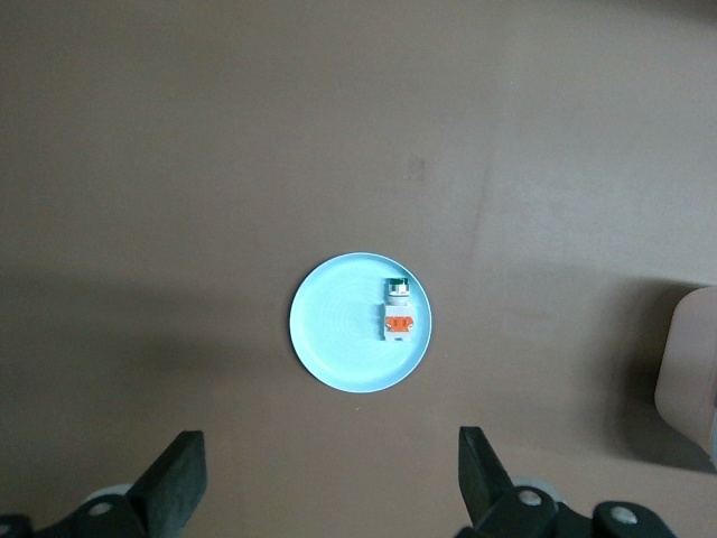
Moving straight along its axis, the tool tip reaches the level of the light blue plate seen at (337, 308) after 16 in.
